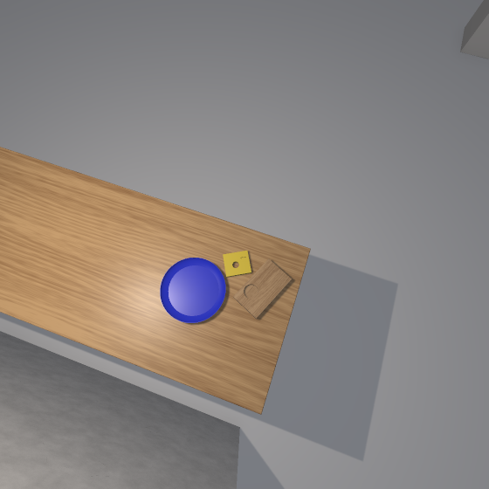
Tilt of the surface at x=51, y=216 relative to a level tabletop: 0°
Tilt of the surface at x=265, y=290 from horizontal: 0°
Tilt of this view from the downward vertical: 18°
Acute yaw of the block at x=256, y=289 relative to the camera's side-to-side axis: 47°
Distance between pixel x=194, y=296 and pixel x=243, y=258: 0.19 m
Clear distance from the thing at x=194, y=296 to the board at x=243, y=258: 0.01 m
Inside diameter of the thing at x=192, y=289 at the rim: 0.20 m
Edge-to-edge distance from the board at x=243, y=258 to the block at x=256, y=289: 0.01 m
